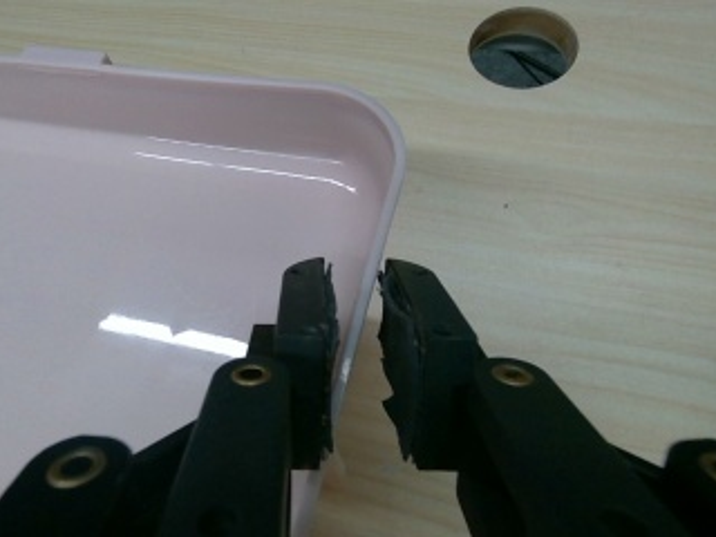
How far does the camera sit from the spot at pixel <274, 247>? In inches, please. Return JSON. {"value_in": 6.8}
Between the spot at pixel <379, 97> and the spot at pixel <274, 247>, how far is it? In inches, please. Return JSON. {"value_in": 4.4}
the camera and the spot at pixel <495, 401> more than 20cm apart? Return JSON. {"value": false}
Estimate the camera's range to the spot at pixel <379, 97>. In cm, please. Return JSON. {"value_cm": 24.4}
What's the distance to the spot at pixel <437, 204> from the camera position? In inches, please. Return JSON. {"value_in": 8.7}
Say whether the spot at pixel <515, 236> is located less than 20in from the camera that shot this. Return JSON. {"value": true}
